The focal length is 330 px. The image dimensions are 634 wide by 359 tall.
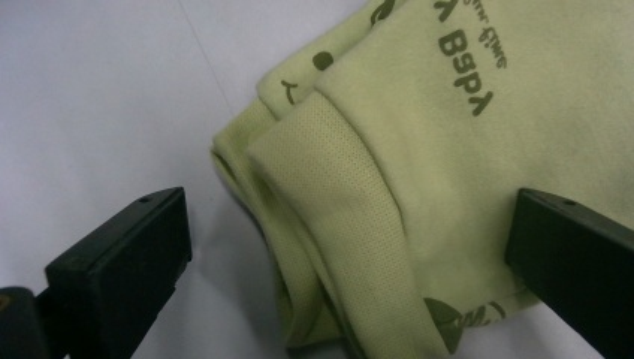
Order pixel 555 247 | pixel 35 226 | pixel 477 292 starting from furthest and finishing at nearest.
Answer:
1. pixel 35 226
2. pixel 477 292
3. pixel 555 247

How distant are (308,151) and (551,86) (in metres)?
0.07

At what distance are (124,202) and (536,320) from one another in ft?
0.44

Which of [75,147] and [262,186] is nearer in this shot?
[262,186]

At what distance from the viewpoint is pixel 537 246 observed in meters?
0.07

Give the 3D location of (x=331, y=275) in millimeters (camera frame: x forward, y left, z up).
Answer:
(78, -4, -23)

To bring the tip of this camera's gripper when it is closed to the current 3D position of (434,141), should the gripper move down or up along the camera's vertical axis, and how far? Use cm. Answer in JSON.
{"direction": "up", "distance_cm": 1.8}

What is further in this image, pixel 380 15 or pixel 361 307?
pixel 380 15

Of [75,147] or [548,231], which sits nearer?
[548,231]

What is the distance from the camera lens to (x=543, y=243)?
66 mm

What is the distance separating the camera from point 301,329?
0.09 m

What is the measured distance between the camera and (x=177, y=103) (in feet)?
0.36

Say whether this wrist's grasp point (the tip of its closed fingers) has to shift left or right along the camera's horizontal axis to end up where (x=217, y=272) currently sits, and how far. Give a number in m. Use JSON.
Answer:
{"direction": "left", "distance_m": 0.040}

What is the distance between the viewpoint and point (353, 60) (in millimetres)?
79

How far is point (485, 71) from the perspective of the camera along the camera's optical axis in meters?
0.08

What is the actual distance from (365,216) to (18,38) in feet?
0.45

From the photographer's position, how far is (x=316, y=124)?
0.249 ft

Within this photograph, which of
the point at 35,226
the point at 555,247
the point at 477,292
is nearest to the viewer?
the point at 555,247

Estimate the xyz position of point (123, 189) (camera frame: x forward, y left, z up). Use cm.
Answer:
(10.6, 6.3, -0.3)

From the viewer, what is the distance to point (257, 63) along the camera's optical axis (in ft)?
0.37

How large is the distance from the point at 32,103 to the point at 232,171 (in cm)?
8.0

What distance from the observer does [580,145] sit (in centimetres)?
8.1

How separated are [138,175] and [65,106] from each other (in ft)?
0.12

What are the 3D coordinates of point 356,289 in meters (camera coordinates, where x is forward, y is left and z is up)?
(0.077, -0.010, -0.026)

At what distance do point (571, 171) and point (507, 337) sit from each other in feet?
0.17

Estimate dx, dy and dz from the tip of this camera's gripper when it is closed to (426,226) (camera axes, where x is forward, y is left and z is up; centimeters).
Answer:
(-3.0, -1.9, -0.4)

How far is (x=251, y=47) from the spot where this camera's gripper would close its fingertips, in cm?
6.3
